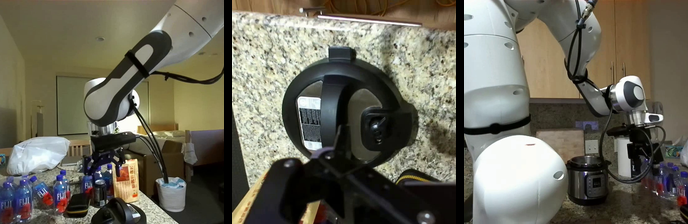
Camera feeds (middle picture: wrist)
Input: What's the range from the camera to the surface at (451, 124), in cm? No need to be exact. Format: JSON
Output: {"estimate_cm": 40}
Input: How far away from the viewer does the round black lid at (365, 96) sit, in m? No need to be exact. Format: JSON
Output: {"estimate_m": 0.36}
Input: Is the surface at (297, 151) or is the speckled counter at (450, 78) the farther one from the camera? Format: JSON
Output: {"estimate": "surface at (297, 151)"}
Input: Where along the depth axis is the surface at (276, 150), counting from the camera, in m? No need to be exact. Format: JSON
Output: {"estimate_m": 0.52}
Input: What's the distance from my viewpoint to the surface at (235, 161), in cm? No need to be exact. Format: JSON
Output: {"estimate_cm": 152}
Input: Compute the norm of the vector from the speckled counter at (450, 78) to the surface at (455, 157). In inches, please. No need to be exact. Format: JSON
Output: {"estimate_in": 6}
